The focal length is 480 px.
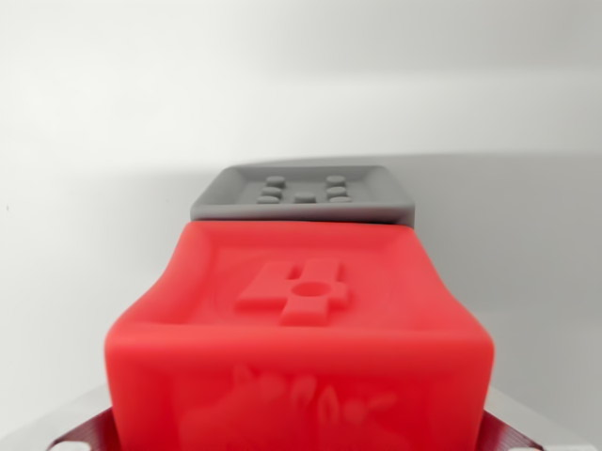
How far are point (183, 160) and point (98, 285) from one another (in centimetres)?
5.7

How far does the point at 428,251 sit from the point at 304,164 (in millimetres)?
54

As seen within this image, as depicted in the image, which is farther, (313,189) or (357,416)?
(313,189)

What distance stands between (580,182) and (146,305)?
0.15m

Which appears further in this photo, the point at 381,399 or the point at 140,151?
the point at 140,151

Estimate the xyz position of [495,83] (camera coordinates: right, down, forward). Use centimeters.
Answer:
(5.9, -4.6, 15.3)

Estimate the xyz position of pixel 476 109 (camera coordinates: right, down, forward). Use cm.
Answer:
(5.4, -3.8, 15.5)

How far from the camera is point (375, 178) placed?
0.15m

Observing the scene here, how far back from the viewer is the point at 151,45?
15.0cm

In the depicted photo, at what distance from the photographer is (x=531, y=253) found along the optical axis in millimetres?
169

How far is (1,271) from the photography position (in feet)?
0.56

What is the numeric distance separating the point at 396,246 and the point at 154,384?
5.5 centimetres

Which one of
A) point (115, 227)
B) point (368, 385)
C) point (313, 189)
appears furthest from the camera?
point (115, 227)

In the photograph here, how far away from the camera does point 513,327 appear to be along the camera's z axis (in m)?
0.18

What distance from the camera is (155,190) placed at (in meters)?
0.16

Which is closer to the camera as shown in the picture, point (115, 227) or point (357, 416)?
point (357, 416)

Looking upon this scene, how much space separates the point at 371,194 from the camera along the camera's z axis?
0.13 metres

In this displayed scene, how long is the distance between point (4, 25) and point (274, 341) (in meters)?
0.14

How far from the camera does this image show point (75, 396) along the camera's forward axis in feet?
0.61

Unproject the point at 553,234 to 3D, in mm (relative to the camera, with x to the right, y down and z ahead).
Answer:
(85, 3, 167)

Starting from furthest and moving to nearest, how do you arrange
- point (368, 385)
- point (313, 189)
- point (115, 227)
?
point (115, 227) > point (313, 189) > point (368, 385)

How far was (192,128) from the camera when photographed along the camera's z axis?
0.16 m

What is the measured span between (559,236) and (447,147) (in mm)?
52
